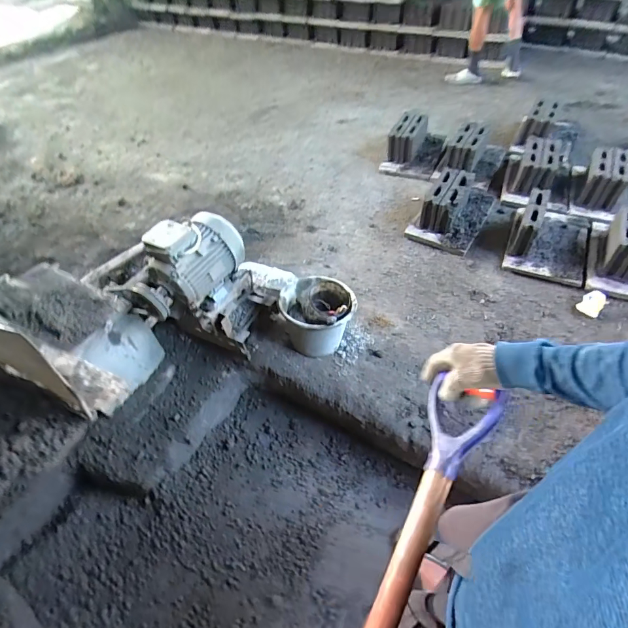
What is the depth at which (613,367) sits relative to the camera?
437 millimetres

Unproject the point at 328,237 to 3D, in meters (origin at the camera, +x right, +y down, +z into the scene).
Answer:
(0.070, -0.360, 1.741)

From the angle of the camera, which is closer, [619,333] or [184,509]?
[184,509]

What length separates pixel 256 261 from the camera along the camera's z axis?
162.8cm

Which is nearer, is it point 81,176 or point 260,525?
point 260,525

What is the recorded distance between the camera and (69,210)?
1819mm

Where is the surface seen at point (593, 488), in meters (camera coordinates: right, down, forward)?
(0.177, 0.111, 0.233)

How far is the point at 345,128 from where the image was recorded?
2.268m

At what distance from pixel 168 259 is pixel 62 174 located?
145.6 cm

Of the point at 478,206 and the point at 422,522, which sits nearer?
the point at 422,522

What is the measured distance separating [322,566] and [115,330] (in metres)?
0.943

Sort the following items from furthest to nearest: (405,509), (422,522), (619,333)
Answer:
(619,333) → (405,509) → (422,522)

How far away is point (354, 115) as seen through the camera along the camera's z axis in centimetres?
233.5

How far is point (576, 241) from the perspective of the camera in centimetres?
153.4

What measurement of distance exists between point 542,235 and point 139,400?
169.3 centimetres

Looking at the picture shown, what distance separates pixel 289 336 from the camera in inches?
52.43

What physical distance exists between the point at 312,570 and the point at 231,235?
104.3cm

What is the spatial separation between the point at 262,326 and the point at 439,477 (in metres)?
0.906

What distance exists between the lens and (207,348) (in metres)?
1.381

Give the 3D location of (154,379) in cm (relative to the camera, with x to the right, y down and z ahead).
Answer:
(-54.9, 22.6, 126.5)

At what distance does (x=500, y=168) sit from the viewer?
198.4 centimetres

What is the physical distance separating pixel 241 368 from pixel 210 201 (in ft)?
3.191

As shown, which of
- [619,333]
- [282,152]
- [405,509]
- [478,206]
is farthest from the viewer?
[282,152]
